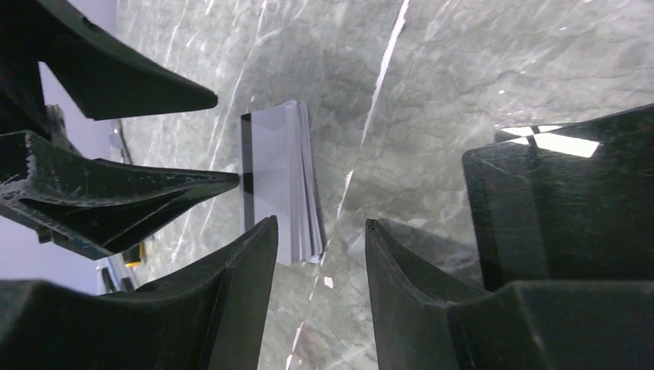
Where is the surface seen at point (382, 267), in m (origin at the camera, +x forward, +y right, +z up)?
(0.095, 0.014, -0.024)

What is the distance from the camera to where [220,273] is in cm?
8.4

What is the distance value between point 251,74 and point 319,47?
2.69 inches

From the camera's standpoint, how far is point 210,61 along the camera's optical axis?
0.27 metres

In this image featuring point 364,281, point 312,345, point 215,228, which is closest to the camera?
point 364,281

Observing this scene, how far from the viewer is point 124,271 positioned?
20.15 inches

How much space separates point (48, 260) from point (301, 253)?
0.67m

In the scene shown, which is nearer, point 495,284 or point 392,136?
point 495,284

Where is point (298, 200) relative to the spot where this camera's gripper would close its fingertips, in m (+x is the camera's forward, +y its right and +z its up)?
(0.027, -0.012, 0.010)

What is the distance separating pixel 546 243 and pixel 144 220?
19.0 cm

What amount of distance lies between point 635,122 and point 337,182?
4.52 inches

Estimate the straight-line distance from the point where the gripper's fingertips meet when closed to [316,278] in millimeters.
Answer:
49

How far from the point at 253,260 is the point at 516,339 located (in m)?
0.08

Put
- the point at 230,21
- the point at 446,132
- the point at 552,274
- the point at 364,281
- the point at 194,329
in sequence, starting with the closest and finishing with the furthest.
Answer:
the point at 194,329 → the point at 552,274 → the point at 446,132 → the point at 364,281 → the point at 230,21

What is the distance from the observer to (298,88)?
18.7 cm

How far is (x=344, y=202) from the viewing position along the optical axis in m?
0.17

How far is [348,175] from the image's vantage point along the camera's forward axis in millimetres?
163

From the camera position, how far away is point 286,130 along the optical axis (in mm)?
176

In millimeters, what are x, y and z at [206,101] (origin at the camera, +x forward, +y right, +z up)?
(221, -84, 54)

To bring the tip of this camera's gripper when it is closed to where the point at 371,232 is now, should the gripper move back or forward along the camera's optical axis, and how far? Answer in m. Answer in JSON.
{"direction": "back", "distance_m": 0.023}

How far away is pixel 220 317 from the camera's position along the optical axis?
7.4cm

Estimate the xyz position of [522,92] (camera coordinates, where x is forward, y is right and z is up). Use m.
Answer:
(0.106, 0.061, 0.029)

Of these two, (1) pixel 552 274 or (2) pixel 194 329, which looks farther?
(1) pixel 552 274

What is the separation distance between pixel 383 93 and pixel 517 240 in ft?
0.26

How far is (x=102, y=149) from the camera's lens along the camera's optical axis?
0.57 metres

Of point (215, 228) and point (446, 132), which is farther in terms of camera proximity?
point (215, 228)

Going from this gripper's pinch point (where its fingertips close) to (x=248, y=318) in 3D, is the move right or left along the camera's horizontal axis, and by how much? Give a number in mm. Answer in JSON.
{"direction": "left", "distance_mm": 19}
